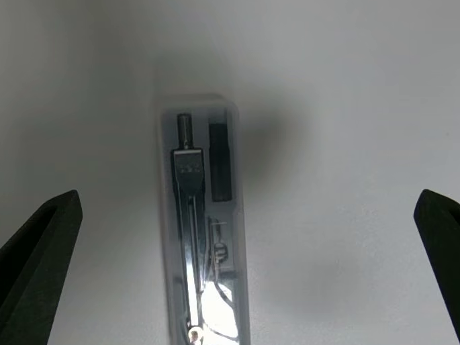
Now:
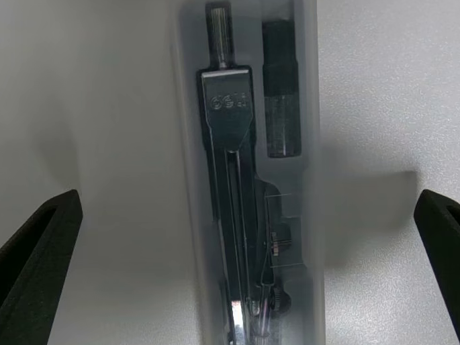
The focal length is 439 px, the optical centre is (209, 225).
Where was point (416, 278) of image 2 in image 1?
[306, 278]
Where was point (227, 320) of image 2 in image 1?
[186, 307]
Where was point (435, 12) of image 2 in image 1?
[306, 118]
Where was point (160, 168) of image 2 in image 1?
[145, 205]
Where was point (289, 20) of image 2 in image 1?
[224, 124]
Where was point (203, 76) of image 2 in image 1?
[174, 153]
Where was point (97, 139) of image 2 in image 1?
[106, 187]
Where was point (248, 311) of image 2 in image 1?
[199, 299]
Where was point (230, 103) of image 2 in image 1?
[190, 169]
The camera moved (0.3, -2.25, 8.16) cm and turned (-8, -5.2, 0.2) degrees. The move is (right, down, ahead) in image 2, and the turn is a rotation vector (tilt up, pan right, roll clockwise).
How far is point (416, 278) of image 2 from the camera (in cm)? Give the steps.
Same point in image 1: (306, 278)
Lens distortion: small
Without the rotation = (306, 278) rotated by (8, 5.2, -0.2) degrees = (348, 217)
Disparity in x = 348 − 416 = -68 px
Pixels from centre = 348 − 209 = 139 px
Depth = (focal length × move right − pixels from centre × move ahead) ÷ disparity = (439 × 0.3 − 139 × 8.16) ÷ (-68) = (131.7 − 1134.24) ÷ (-68) = -1002.54 ÷ (-68) = 14.7 cm
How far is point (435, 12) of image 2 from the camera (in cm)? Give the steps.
Same point in image 1: (306, 118)
Lens distortion: small
Without the rotation = (306, 118) rotated by (8, 5.2, -0.2) degrees = (354, 46)
Disparity in x = 354 − 435 = -81 px
Pixels from centre = 354 − 209 = 145 px
Depth = (focal length × move right − pixels from centre × move ahead) ÷ disparity = (439 × 0.3 − 145 × 8.16) ÷ (-81) = (131.7 − 1183.2) ÷ (-81) = -1051.5 ÷ (-81) = 13.0 cm
